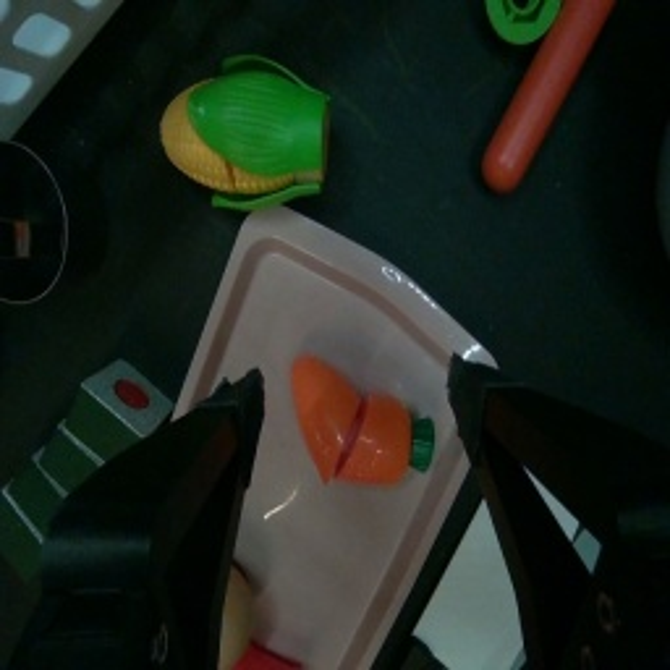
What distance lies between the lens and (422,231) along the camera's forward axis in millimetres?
202

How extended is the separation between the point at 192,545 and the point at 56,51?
16.9cm

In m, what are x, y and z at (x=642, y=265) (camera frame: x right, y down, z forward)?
(0.148, -0.024, 0.197)

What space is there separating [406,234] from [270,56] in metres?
0.092

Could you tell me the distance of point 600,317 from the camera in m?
0.201

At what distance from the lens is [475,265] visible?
203mm

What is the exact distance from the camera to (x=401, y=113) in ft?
0.643

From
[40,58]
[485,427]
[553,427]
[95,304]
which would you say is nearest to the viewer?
[553,427]

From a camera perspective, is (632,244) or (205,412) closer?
(205,412)

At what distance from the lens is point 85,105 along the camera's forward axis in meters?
0.205

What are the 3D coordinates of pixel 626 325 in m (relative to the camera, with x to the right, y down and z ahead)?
(0.143, -0.003, 0.201)

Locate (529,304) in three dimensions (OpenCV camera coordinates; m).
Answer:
(0.096, -0.010, 0.203)

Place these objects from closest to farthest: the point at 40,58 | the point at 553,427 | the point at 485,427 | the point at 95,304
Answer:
the point at 553,427
the point at 485,427
the point at 40,58
the point at 95,304

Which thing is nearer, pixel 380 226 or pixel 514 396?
pixel 514 396

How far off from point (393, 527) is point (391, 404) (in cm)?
5.9

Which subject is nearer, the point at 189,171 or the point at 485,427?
the point at 485,427

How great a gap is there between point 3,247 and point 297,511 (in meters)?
0.161

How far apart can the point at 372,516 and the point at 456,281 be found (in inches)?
4.08

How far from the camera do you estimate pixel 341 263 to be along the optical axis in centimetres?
19.9

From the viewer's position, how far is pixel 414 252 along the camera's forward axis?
0.669ft

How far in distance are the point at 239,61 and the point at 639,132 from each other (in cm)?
18.9

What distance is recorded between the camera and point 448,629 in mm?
229

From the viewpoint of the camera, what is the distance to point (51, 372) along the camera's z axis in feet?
0.740
